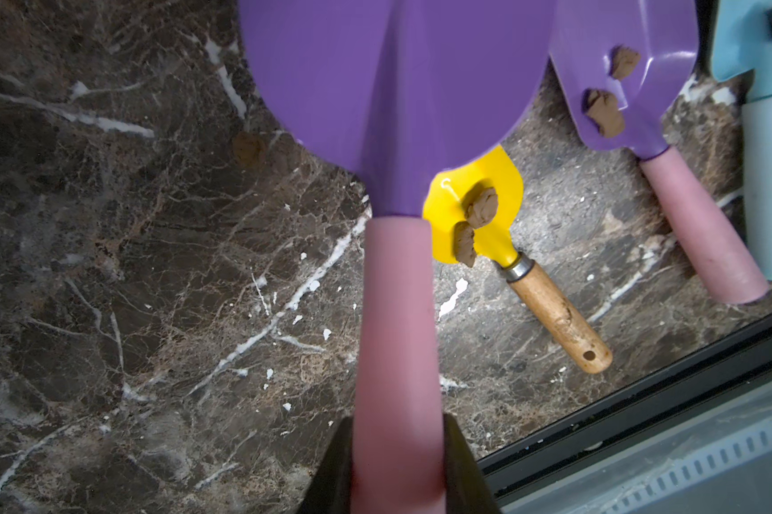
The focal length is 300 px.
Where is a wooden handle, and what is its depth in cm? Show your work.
Pixel: (536, 290)
Endpoints: (525, 276), (604, 369)
Size in pixels = sqrt((604 - 525)^2 + (369 - 276)^2) = 122 px
Physical size ≈ 7.7 cm
Distance from the camera = focal length * physical size / size in pixels = 300 * 7.7 / 122 = 18.9 cm
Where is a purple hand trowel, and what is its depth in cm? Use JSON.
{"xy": [400, 86], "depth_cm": 7.3}
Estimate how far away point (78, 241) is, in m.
0.19
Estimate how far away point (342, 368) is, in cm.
22.5
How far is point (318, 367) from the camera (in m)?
0.22
